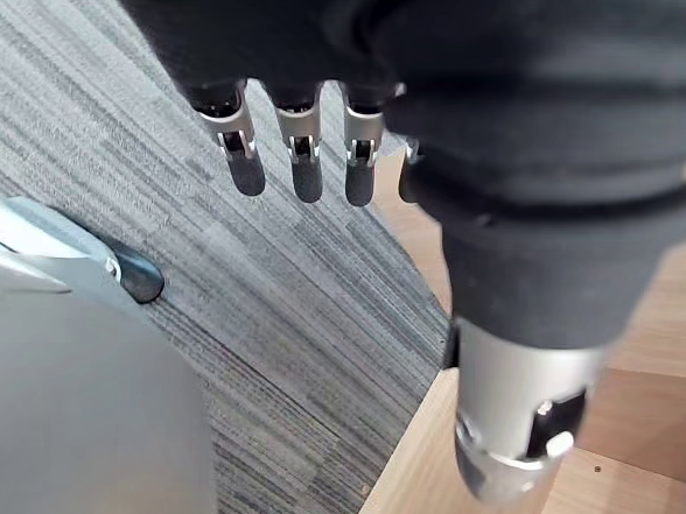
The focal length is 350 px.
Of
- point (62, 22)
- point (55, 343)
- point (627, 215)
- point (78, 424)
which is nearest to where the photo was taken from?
point (627, 215)

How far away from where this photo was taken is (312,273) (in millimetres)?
653

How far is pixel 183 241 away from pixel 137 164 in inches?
5.25

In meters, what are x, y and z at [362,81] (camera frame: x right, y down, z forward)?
(0.003, -0.031, 0.062)

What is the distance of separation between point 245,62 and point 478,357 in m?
0.067

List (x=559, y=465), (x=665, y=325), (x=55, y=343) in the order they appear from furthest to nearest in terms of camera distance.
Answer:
(x=559, y=465)
(x=665, y=325)
(x=55, y=343)

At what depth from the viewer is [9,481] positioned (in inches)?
4.43

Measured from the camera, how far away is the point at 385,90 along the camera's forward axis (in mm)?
101

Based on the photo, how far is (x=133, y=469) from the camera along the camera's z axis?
0.157 meters

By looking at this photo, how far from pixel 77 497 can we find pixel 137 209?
0.495 metres

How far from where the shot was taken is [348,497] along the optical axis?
63.7 cm

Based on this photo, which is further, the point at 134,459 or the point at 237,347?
the point at 237,347

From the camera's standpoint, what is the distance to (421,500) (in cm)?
63.0

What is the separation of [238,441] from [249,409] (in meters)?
0.048

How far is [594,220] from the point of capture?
42 millimetres

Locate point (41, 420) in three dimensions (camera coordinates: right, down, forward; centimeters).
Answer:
(-11.2, 6.1, 13.4)

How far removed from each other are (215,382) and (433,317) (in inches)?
17.74

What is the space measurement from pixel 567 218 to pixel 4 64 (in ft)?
2.354

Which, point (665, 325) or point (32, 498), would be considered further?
point (665, 325)

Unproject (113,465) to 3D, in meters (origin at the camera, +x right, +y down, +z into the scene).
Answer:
(-0.096, 0.087, 0.149)

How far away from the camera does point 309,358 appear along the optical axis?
0.633 m

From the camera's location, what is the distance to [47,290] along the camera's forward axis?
0.651 feet

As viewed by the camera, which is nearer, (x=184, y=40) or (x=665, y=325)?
(x=184, y=40)
